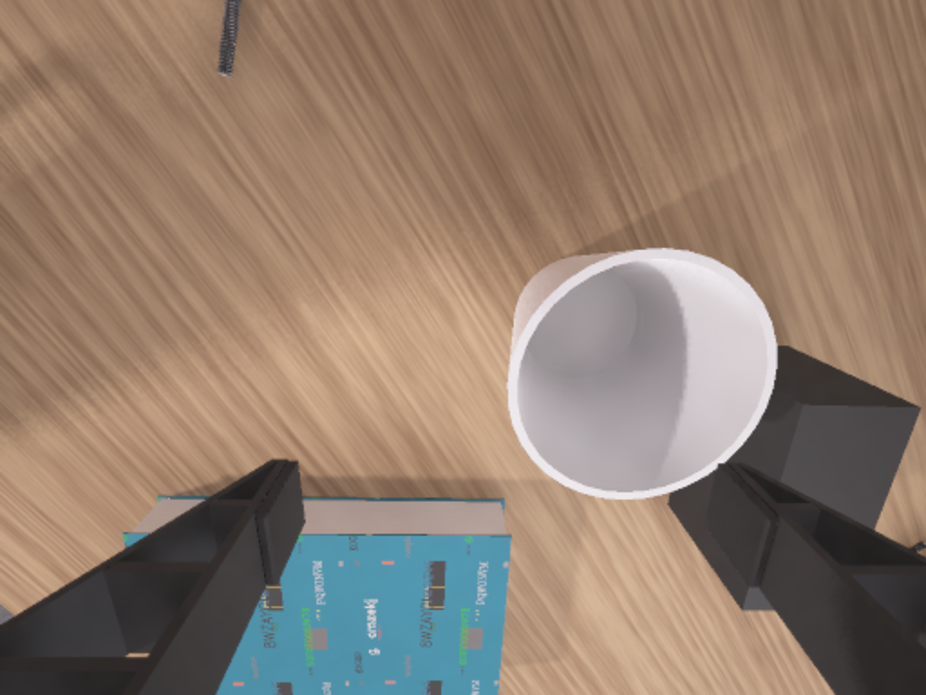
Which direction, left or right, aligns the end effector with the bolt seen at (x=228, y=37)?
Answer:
left
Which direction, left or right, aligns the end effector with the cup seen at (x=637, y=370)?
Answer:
right
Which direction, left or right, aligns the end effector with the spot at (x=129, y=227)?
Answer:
left
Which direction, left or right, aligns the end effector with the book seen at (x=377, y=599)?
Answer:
left
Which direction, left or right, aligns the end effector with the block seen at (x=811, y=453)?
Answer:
right
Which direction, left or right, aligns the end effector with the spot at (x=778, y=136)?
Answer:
right
